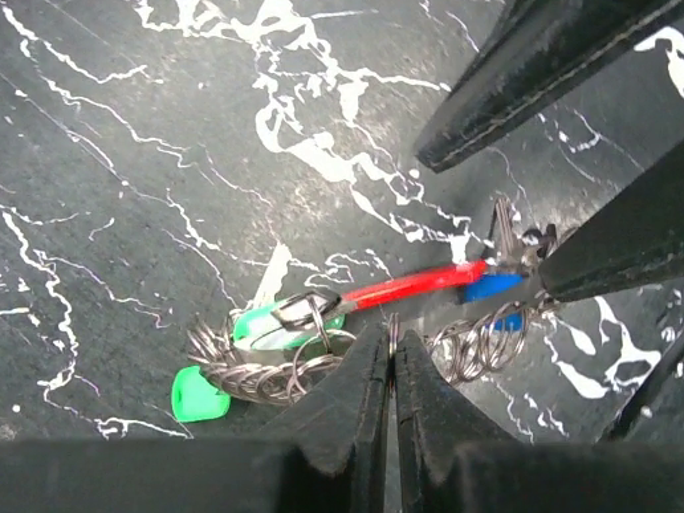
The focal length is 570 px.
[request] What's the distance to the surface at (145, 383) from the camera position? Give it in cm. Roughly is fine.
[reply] 25 centimetres
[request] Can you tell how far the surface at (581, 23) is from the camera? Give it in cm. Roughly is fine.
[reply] 8 centimetres
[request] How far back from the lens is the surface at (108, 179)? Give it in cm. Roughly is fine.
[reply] 26 centimetres
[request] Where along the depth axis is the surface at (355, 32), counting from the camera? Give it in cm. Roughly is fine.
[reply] 26 centimetres
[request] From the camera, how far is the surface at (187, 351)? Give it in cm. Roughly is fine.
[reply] 26 centimetres
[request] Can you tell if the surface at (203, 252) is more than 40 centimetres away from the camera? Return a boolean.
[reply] False
